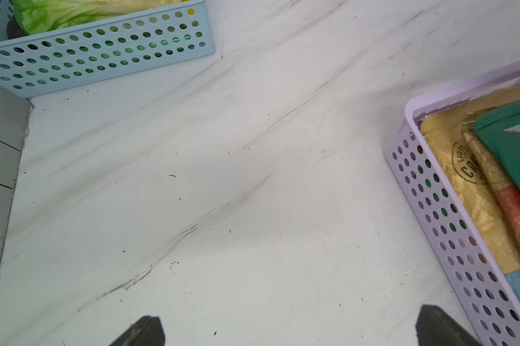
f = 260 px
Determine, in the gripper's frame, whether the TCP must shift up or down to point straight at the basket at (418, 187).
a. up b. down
b
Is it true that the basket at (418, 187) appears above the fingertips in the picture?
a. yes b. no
a
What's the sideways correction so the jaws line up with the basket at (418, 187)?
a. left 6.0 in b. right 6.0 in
b
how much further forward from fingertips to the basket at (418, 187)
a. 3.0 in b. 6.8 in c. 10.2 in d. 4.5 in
b
